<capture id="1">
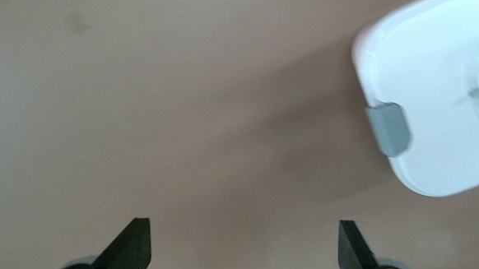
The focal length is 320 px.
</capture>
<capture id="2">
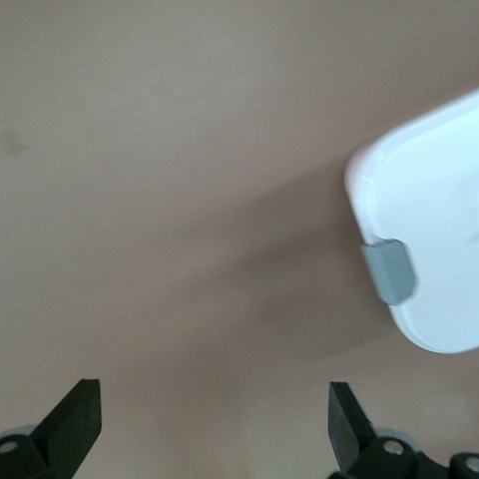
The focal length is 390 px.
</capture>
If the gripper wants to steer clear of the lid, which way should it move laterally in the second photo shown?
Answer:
left
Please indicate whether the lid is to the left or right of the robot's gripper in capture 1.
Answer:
right
